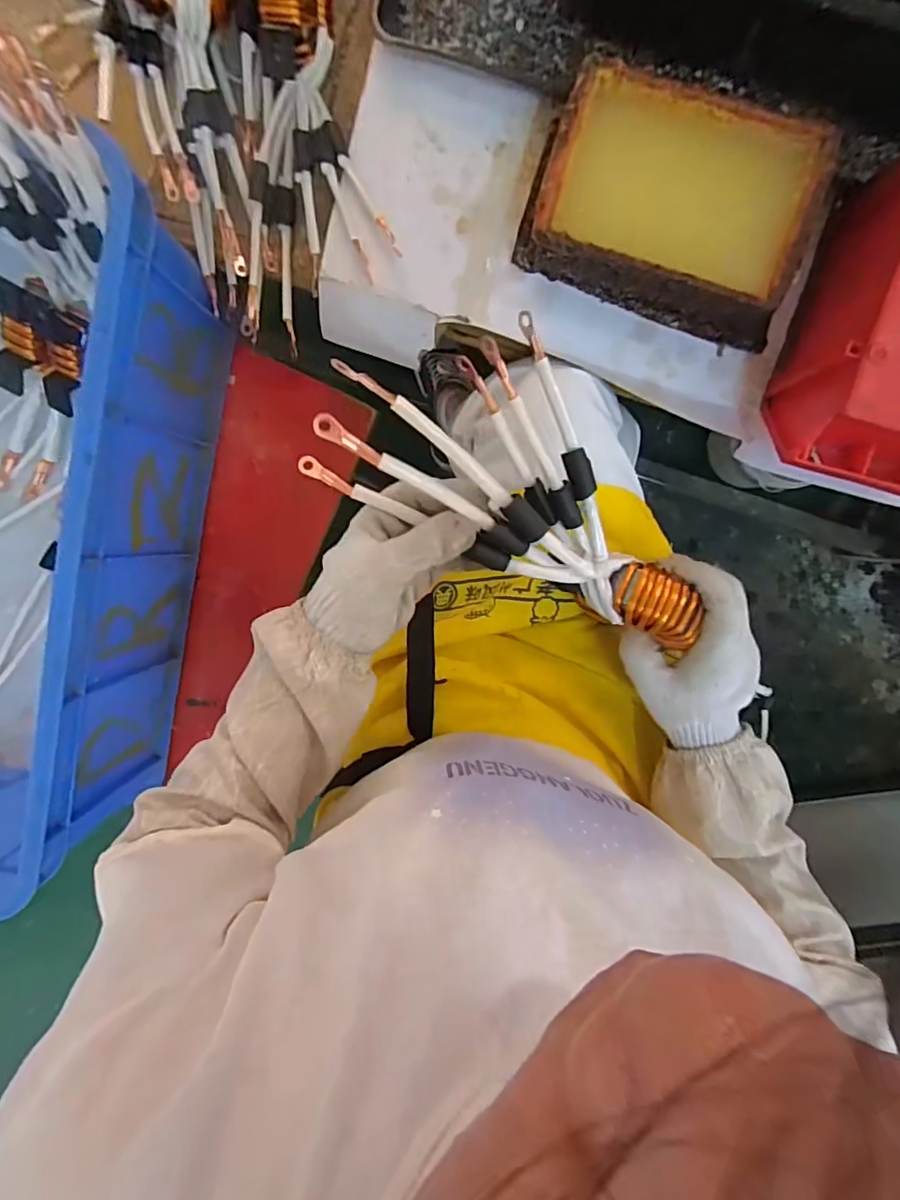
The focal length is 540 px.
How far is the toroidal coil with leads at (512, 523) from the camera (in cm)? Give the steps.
Endpoints: (314, 418), (703, 618)
Actual size: about 27.8 cm
Apparent size = sqrt((703 - 314)^2 + (618 - 418)^2) = 437 px
Depth = focal length * actual size / apparent size = 540 * 27.8 / 437 = 34.4 cm
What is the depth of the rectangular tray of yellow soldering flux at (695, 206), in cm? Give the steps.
Endpoints: (544, 156), (809, 244)
Actual size: about 22.3 cm
Apparent size = sqrt((809 - 544)^2 + (244 - 156)^2) = 279 px
Depth = focal length * actual size / apparent size = 540 * 22.3 / 279 = 43.2 cm
